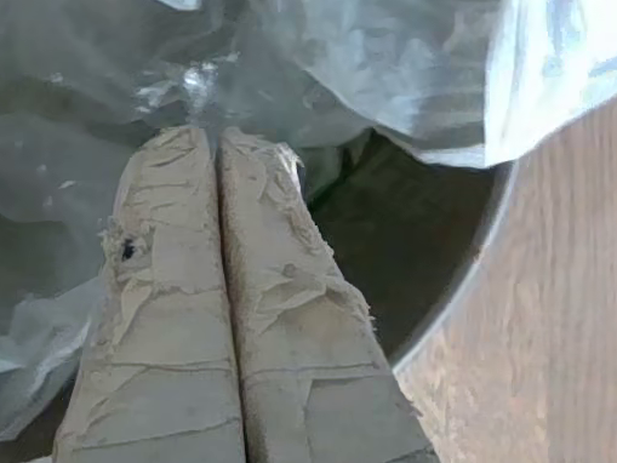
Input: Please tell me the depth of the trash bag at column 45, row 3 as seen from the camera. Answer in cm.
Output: 22.2 centimeters
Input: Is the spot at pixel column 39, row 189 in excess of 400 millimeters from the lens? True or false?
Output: False
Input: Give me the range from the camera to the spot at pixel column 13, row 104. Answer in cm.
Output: 22.9 centimeters
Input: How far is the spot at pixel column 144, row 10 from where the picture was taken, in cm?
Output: 21.2 centimeters
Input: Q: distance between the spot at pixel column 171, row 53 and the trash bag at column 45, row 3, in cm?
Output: 4.8 centimeters
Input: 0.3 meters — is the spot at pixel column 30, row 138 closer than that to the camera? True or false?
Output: True
